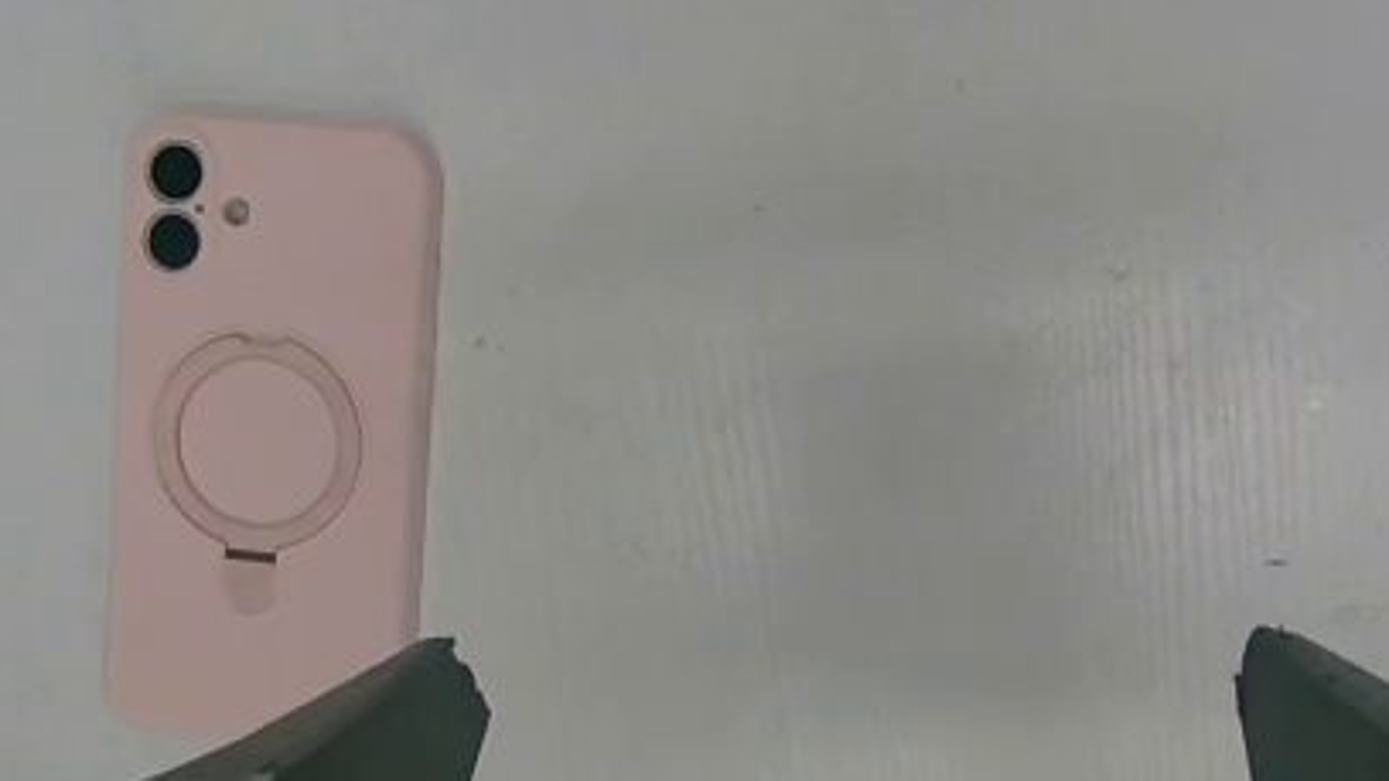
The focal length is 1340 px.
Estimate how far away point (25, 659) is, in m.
0.36
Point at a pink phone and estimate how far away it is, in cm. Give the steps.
Location: (274, 240)
Edge pixels: (118, 422), (429, 434)
Apparent span = √((429 − 118)² + (434 − 422)²) = 311 px
Actual span ≈ 8.6 cm
Depth = focal length × actual span ÷ apparent span = 1340 × 8.6 ÷ 311 = 37.1 cm
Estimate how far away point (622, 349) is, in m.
0.34
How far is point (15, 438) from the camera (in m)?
0.36
